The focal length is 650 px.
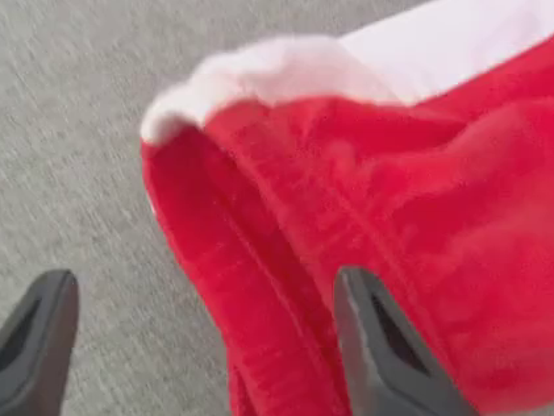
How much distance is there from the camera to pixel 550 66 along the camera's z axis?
22.6 cm

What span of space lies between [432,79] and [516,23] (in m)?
0.042

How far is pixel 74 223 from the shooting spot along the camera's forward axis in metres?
0.187

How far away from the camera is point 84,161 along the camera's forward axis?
197mm

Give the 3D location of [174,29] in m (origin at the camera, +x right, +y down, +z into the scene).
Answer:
(-0.036, -0.063, 0.226)

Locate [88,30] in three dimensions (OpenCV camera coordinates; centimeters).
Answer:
(-6.7, -6.3, 22.6)

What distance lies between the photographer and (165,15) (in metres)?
0.231

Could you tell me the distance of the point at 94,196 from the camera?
0.629 feet

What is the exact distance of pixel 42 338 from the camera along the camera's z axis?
0.088 metres

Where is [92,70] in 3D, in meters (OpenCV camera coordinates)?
(-0.063, -0.047, 0.216)

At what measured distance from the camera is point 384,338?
0.087m

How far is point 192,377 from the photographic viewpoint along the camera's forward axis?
0.171 meters

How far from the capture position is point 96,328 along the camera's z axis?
175 mm
